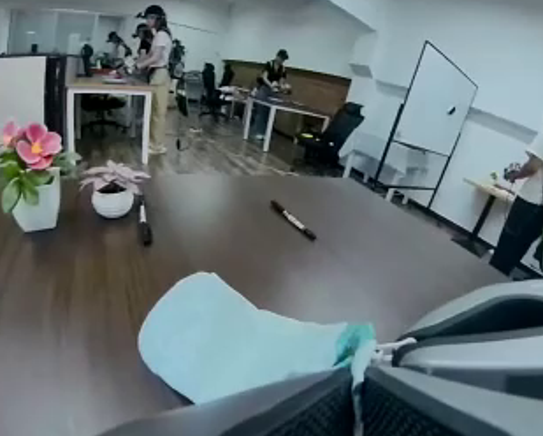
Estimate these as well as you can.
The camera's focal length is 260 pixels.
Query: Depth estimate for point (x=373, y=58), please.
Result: The distance from the camera to point (x=373, y=58) is 2.97 metres.
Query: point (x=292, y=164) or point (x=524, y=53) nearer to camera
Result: The nearer to the camera, of point (x=292, y=164) and point (x=524, y=53), is point (x=524, y=53).
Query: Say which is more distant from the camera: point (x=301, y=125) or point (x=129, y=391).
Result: Measured from the camera, the farther of point (x=301, y=125) and point (x=129, y=391) is point (x=301, y=125).
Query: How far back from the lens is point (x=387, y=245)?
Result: The depth of point (x=387, y=245) is 0.48 metres.
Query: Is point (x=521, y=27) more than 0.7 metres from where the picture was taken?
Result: Yep
